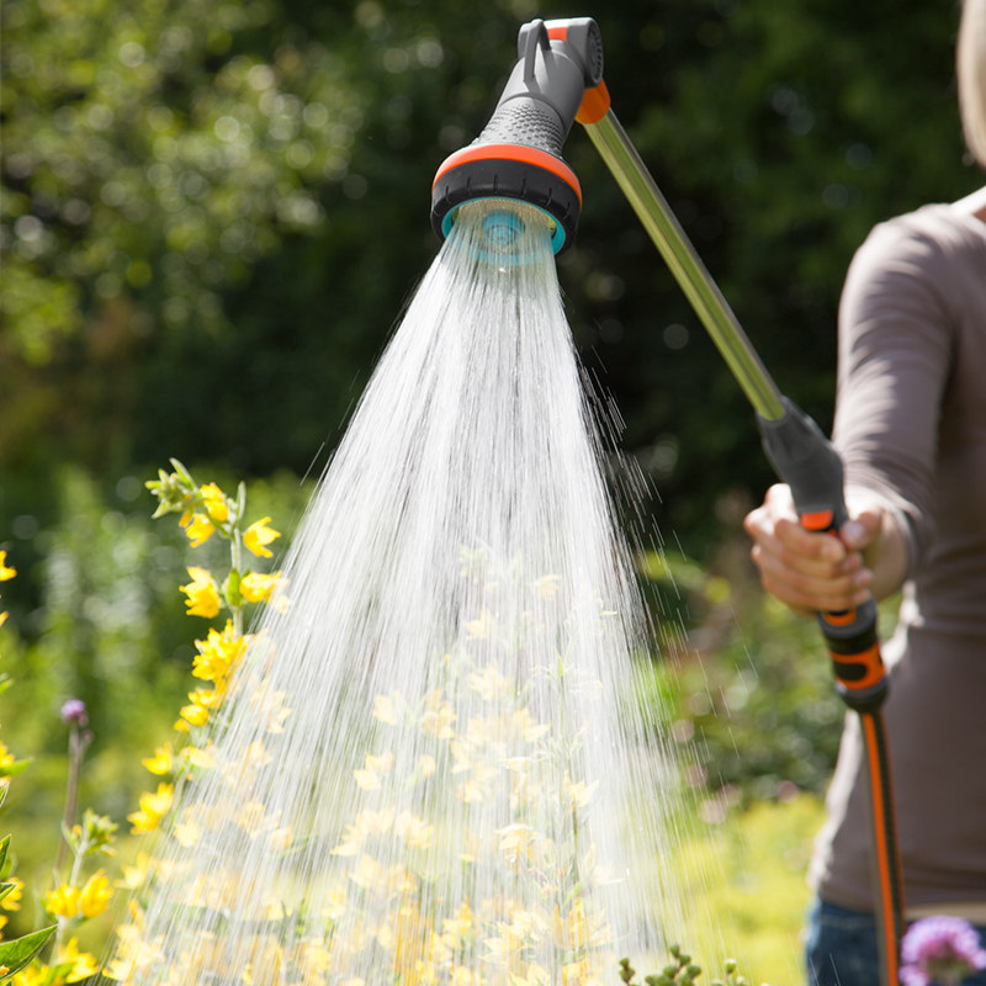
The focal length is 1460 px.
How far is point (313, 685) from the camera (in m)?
1.009
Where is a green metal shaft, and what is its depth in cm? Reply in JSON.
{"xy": [687, 265], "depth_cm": 95.9}
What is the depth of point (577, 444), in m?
1.001
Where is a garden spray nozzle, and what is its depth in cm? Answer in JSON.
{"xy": [528, 138], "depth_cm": 88.6}
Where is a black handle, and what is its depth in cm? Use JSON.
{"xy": [828, 515], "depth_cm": 116.9}
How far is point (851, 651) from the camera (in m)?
1.187
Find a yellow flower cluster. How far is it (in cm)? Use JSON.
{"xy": [208, 604], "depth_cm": 110.7}
